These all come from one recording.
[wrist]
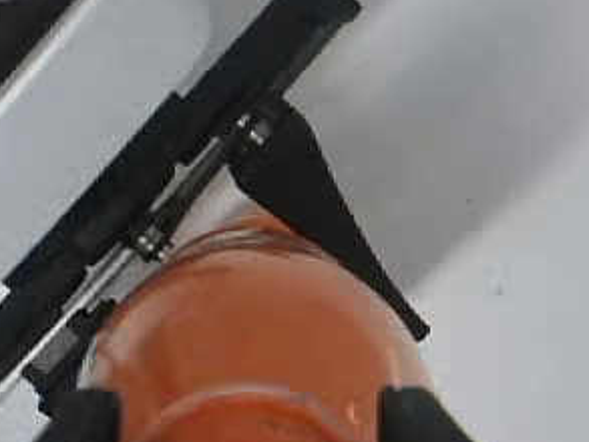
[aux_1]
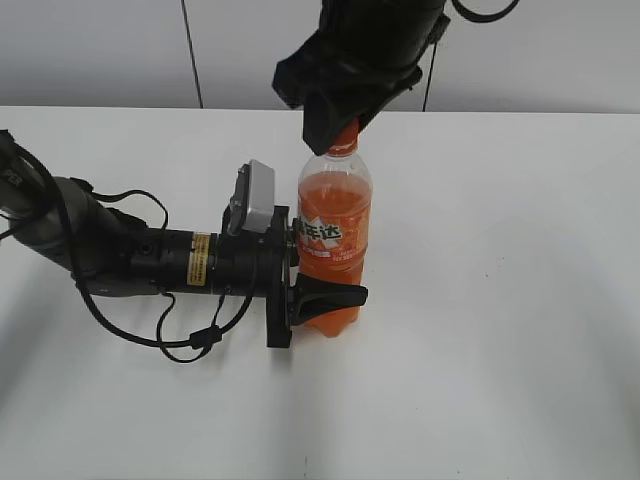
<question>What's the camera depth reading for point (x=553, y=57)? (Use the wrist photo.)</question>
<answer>I'd say 33.8 centimeters.</answer>
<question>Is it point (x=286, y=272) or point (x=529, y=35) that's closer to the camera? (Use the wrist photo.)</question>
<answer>Point (x=286, y=272) is closer.</answer>
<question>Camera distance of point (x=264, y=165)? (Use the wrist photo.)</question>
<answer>Depth: 25.3 centimeters.</answer>
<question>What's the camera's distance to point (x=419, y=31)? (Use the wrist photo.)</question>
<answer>About 33.8 centimeters from the camera.</answer>
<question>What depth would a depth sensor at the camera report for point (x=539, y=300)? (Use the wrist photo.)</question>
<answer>About 34.2 centimeters.</answer>
